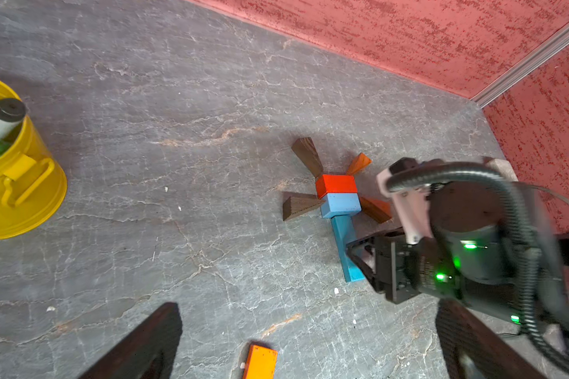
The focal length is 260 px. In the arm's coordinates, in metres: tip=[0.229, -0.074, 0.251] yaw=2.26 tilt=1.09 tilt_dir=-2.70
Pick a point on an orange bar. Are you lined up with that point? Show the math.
Orange bar: pixel (261, 358)
Spot straight below the gripper: (212, 331)
Gap right in the picture ≈ 0.053 m
Gap up in the picture ≈ -0.023 m
Picture right, in the arm's axes = (cos(yaw), sin(yaw)) = (cos(2.26), sin(2.26)) = (-0.636, 0.772)
Picture up, in the arm's axes = (-sin(yaw), cos(yaw)) = (-0.772, -0.636)
Move = gap right · picture right + gap up · picture up = 0.053 · (-0.636, 0.772) + (-0.023) · (-0.772, -0.636) = (-0.016, 0.056) m
Target = tip + move = (0.229, -0.074) + (-0.016, 0.056) = (0.213, -0.018) m
Distance to move = √((-0.016)² + 0.056²) = 0.058 m
Lined up (within 0.02 m)? 0.058 ≥ 0.02, so no
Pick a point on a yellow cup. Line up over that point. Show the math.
Yellow cup: pixel (0, 199)
Spot straight below the gripper: (212, 331)
Gap right in the picture ≈ -0.184 m
Gap up in the picture ≈ 0.079 m
Picture right, in the arm's axes = (cos(yaw), sin(yaw)) = (cos(2.26), sin(2.26)) = (-0.636, 0.772)
Picture up, in the arm's axes = (-sin(yaw), cos(yaw)) = (-0.772, -0.636)
Move = gap right · picture right + gap up · picture up = -0.184 · (-0.636, 0.772) + 0.079 · (-0.772, -0.636) = (0.056, -0.192) m
Target = tip + move = (0.229, -0.074) + (0.056, -0.192) = (0.285, -0.266) m
Distance to move = √(0.056² + (-0.192)²) = 0.200 m
Lined up before moving (within 0.02 m)? 0.200 ≥ 0.02, so no
